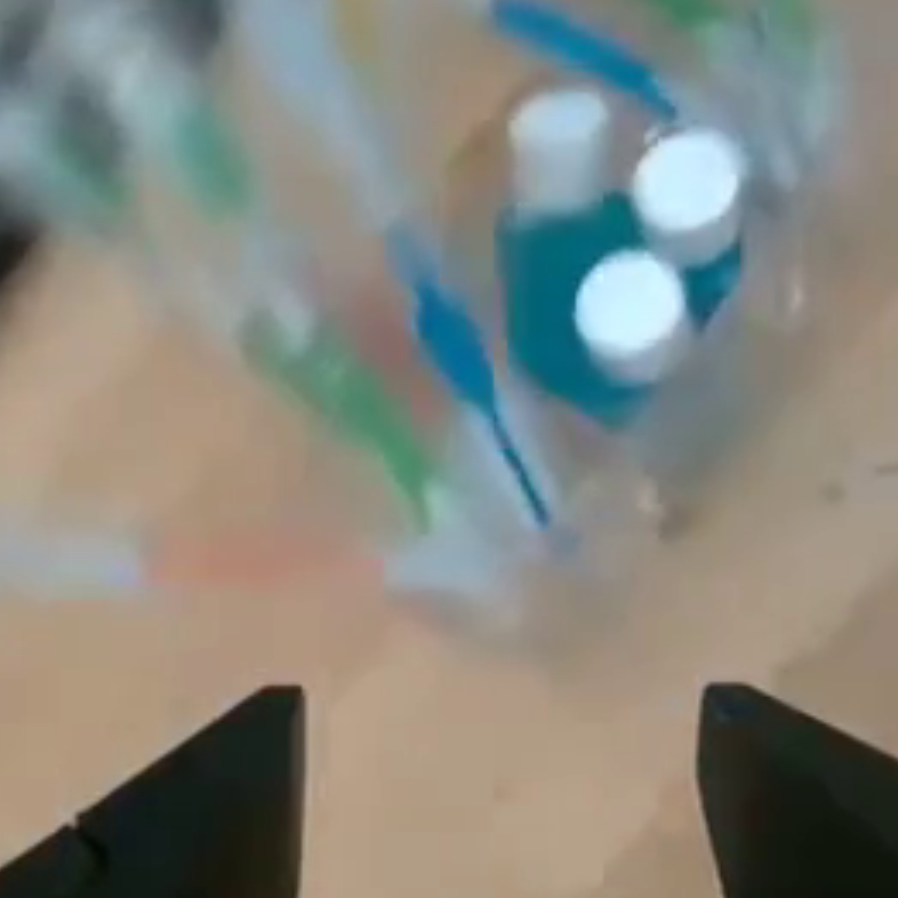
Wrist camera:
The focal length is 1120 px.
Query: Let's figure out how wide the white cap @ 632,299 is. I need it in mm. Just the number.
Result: 26
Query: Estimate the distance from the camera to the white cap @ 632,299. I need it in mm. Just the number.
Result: 233
